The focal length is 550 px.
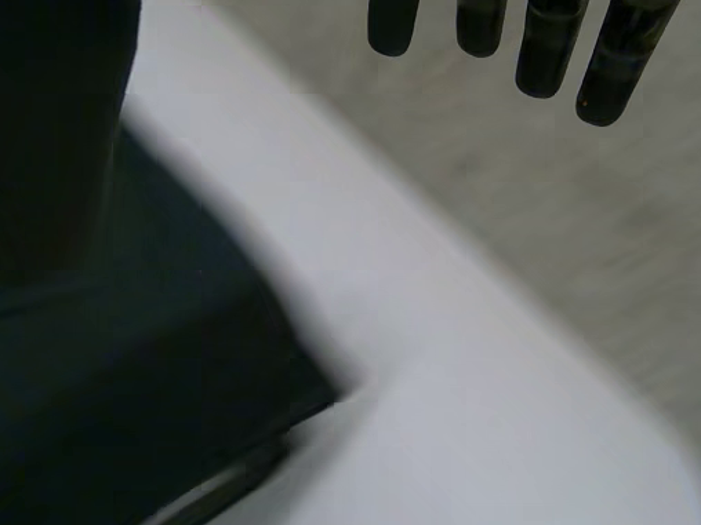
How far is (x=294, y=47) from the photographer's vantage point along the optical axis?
69.2cm

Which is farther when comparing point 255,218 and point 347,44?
point 347,44

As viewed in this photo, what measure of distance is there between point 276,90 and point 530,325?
0.406 metres

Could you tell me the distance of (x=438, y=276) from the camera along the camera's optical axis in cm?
57.0

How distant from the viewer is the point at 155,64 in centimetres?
52.1

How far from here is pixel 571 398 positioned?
1.852 ft

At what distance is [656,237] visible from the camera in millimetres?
573

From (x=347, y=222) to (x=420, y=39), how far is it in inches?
9.91

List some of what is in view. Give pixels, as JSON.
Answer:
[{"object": "shorts", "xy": [90, 401]}]

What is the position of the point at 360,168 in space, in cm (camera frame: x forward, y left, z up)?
(63.8, -1.3, 11.1)

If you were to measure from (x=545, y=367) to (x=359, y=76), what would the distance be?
15.99 inches

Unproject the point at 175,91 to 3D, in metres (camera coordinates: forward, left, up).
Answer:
(0.508, 0.163, 0.160)

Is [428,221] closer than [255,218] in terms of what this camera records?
No

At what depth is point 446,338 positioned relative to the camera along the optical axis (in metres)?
0.505

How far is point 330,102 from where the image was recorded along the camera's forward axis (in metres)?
0.694

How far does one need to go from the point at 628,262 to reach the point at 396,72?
1.138ft

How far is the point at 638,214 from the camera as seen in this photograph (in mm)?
574
